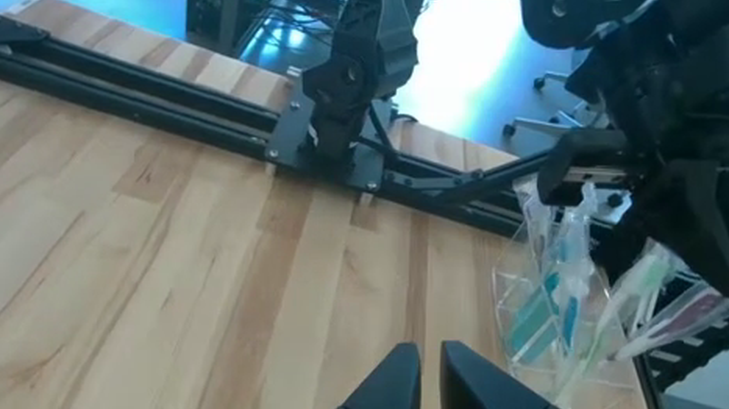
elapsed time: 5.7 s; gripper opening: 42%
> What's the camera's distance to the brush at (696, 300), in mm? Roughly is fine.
The z-distance from the camera to the brush at (696, 300) is 315 mm.
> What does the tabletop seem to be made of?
Light wood planks
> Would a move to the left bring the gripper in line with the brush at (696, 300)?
no
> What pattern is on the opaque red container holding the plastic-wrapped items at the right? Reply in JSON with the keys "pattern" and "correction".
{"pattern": null, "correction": "The container is clear and see-through, not opaque red."}
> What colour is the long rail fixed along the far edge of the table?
The rail is black.
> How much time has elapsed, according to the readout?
5.7 s
